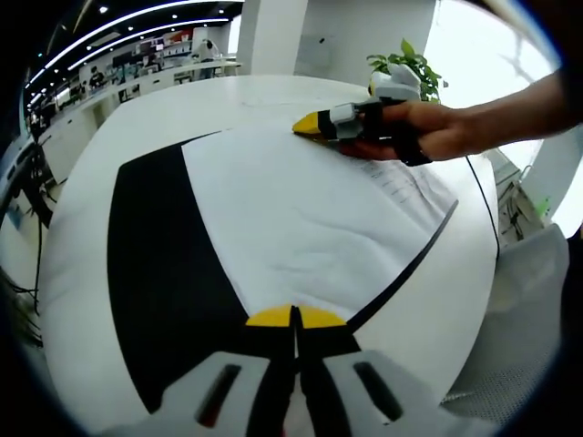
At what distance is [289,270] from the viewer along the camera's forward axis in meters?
0.139

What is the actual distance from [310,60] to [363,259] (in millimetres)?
3623

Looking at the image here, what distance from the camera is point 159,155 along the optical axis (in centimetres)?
22.1

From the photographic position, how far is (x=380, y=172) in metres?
0.242

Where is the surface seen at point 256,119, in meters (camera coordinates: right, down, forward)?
(-0.071, -0.187, 0.323)

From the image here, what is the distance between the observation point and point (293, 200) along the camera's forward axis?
0.186 metres

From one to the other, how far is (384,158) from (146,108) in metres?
0.649

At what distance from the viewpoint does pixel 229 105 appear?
0.382m

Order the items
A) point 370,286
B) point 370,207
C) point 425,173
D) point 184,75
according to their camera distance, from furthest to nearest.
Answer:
1. point 184,75
2. point 425,173
3. point 370,207
4. point 370,286

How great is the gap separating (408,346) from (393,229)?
0.375 ft

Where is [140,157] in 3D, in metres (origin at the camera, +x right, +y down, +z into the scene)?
(-0.234, -0.093, 0.213)

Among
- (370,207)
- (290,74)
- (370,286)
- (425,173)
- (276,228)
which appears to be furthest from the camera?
(290,74)

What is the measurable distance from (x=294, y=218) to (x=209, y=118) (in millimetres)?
295

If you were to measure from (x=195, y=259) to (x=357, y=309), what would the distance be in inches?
5.10

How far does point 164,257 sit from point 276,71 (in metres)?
3.063

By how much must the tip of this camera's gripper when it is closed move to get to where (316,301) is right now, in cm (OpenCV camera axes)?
(1.2, 0.0, 1.0)

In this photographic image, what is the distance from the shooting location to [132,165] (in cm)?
20.0

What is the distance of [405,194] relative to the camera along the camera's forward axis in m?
0.219

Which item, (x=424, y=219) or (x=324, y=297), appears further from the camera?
(x=424, y=219)

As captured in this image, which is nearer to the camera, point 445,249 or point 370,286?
point 370,286

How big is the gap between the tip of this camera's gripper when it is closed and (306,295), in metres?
0.014

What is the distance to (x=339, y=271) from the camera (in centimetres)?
14.2

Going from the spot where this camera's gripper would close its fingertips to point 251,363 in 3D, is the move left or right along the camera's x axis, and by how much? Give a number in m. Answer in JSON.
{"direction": "left", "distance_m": 0.019}

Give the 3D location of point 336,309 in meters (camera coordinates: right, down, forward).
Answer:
(0.030, 0.065, 0.123)

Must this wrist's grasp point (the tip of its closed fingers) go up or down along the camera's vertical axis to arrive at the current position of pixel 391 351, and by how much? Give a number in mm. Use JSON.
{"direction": "down", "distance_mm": 43}

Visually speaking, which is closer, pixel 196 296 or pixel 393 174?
pixel 196 296

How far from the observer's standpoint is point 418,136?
6.69 inches
